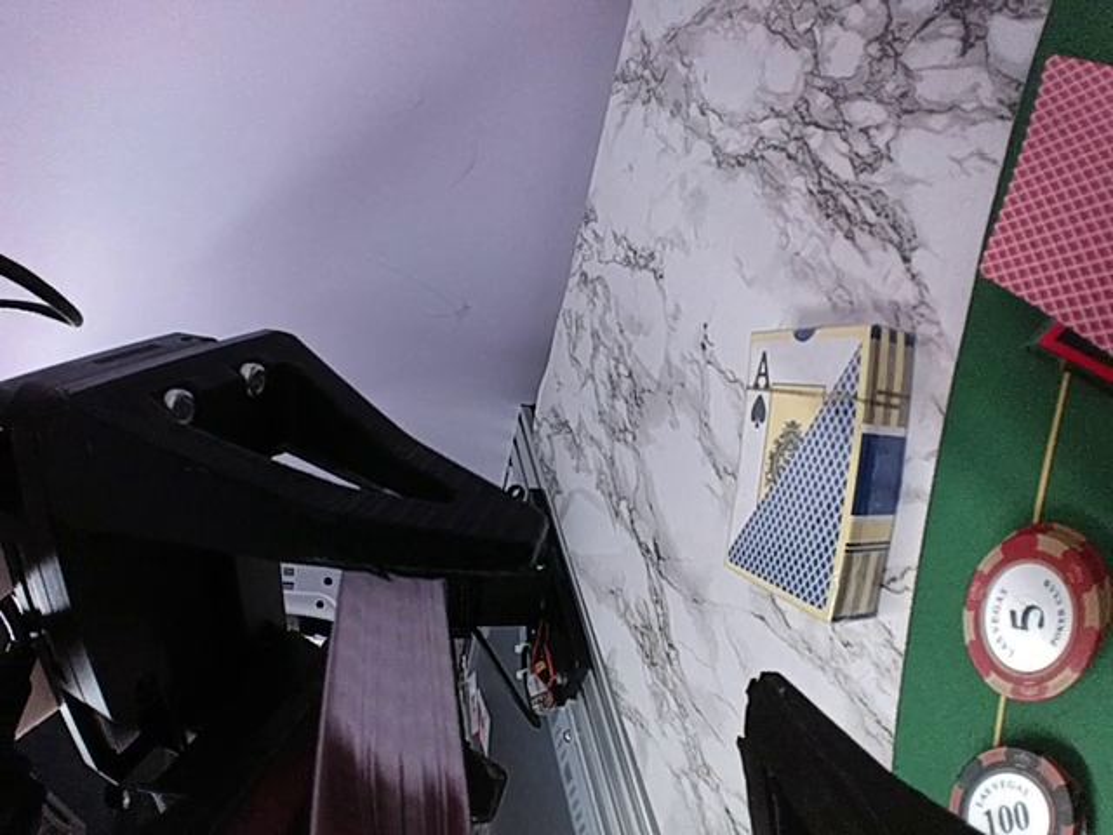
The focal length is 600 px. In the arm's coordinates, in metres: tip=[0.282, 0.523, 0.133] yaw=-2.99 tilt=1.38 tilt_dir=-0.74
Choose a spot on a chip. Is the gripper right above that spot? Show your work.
Chip: pixel (1037, 613)
Spot straight below the gripper: (966, 651)
Gap right in the picture ≈ 0.029 m
Gap up in the picture ≈ 0.007 m
Picture right, in the arm's axes = (cos(yaw), sin(yaw)) = (cos(-2.99), sin(-2.99)) = (-0.989, -0.151)
Picture up, in the arm's axes = (-sin(yaw), cos(yaw)) = (0.151, -0.989)
Move = gap right × picture right + gap up × picture up = 0.029 × (-0.989, -0.151) + 0.007 × (0.151, -0.989) = (-0.028, -0.011) m
New position = tip + move = (0.282, 0.523) + (-0.028, -0.011) = (0.254, 0.512) m
Length of the move = √((-0.028)² + (-0.011)²) = 0.030 m
Lined up (within 0.02 m)? 0.030 ≥ 0.02, so no
